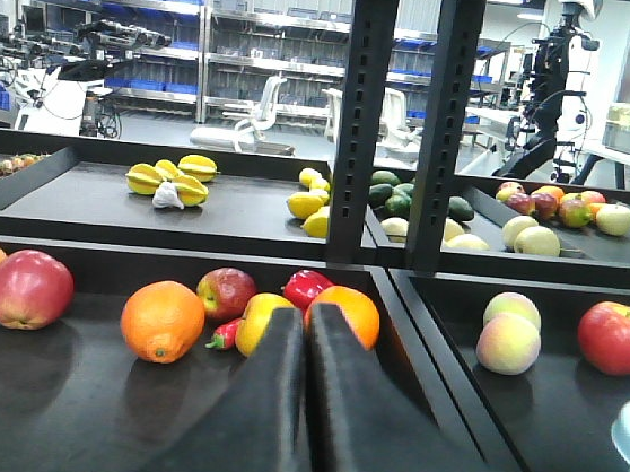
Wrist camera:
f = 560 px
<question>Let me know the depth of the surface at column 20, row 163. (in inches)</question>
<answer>53.3 in</answer>
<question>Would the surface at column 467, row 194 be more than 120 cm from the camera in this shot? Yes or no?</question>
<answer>Yes</answer>
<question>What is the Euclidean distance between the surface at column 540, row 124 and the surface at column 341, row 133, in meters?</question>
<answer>1.961 m</answer>
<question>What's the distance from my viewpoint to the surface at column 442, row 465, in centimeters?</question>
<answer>6.7 cm</answer>
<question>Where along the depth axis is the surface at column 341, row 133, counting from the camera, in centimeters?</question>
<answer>78.7 cm</answer>
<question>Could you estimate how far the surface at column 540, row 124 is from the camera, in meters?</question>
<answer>2.466 m</answer>
